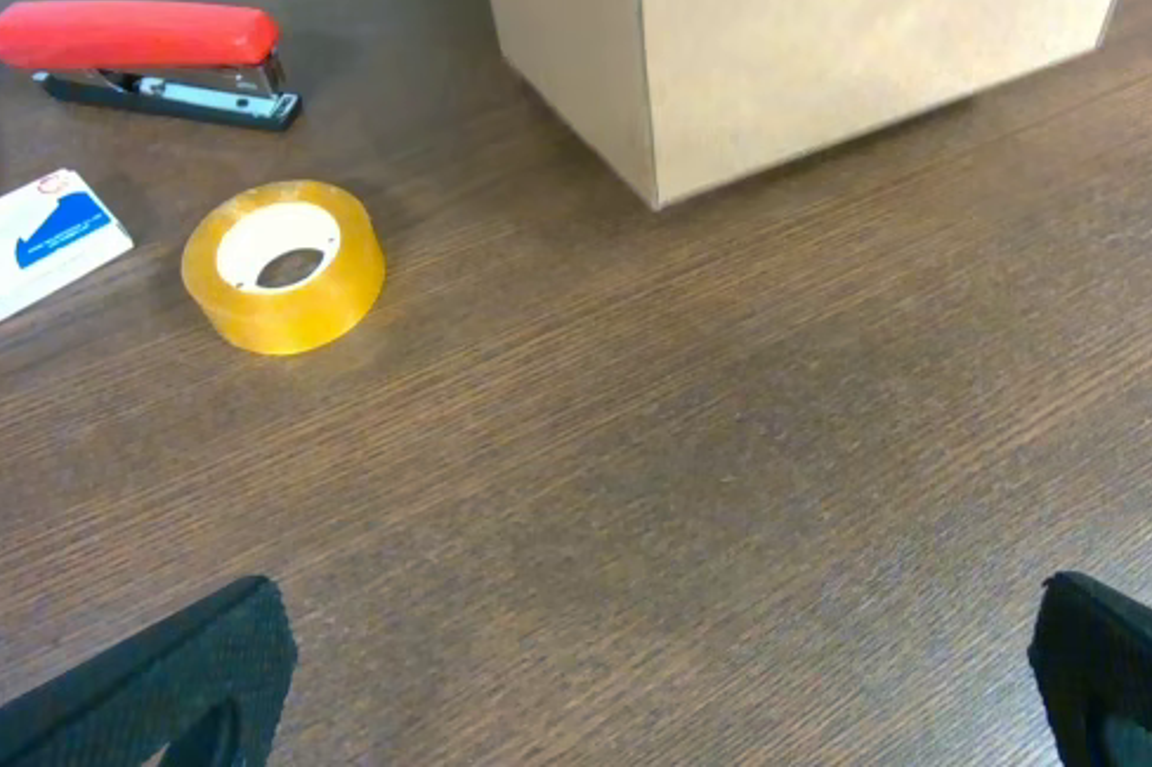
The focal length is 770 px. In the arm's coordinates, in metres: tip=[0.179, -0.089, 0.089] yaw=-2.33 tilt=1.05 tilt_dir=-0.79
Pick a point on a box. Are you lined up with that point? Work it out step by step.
Box: pixel (725, 38)
Going straight down, the gripper lands at: (641, 730)
Gap right in the image ~ 0.015 m
Gap up in the image ~ 0.142 m
Image right, in the arm's axes = (cos(yaw), sin(yaw)) = (cos(-2.33), sin(-2.33)) = (-0.688, -0.725)
Image up, in the arm's axes = (-sin(yaw), cos(yaw)) = (0.725, -0.688)
Move = gap right * image right + gap up * image up = 0.015 * (-0.688, -0.725) + 0.142 * (0.725, -0.688) = (0.093, -0.109) m
Goal = tip + move = (0.179, -0.089) + (0.093, -0.109) = (0.272, -0.198) m
Distance to move = sqrt(0.093**2 + (-0.109)**2) = 0.143 m
Lined up (within 0.02 m)? 0.143 >= 0.02, so no
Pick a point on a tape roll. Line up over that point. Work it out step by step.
Tape roll: pixel (284, 220)
Going straight down, the gripper lands at: (641, 730)
Gap right in the image ~ -0.117 m
Gap up in the image ~ 0.142 m
Image right, in the arm's axes = (cos(yaw), sin(yaw)) = (cos(-2.33), sin(-2.33)) = (-0.688, -0.725)
Image up, in the arm's axes = (-sin(yaw), cos(yaw)) = (0.725, -0.688)
Move = gap right * image right + gap up * image up = -0.117 * (-0.688, -0.725) + 0.142 * (0.725, -0.688) = (0.183, -0.013) m
Goal = tip + move = (0.179, -0.089) + (0.183, -0.013) = (0.362, -0.102) m
Distance to move = sqrt(0.183**2 + (-0.013)**2) = 0.183 m
Lined up before moving (within 0.02 m)? 0.183 >= 0.02, so no
